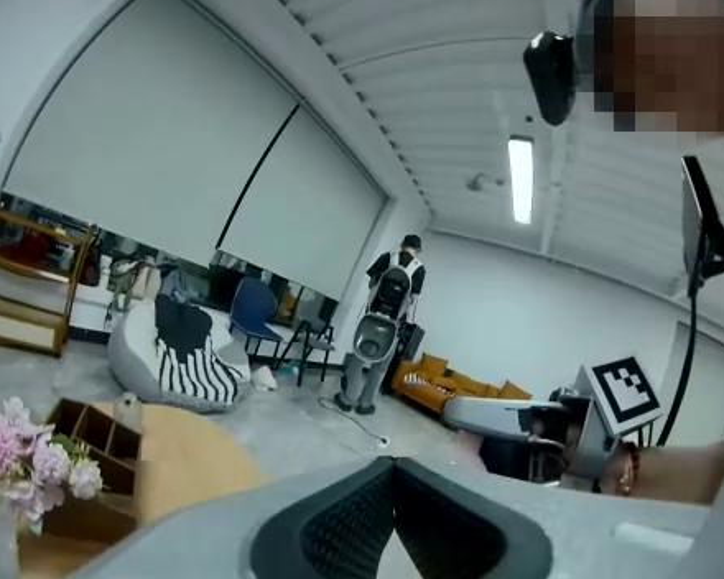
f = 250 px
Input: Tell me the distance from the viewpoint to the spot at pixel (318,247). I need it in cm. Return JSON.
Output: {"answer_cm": 296}
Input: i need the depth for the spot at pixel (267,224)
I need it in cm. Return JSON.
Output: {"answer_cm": 242}
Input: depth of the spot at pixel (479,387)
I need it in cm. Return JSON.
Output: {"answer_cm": 291}
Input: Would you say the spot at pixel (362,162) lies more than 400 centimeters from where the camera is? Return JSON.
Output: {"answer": false}
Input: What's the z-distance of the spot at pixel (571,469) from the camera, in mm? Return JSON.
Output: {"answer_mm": 110}
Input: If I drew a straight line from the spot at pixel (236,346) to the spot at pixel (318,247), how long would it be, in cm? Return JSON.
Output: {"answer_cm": 151}
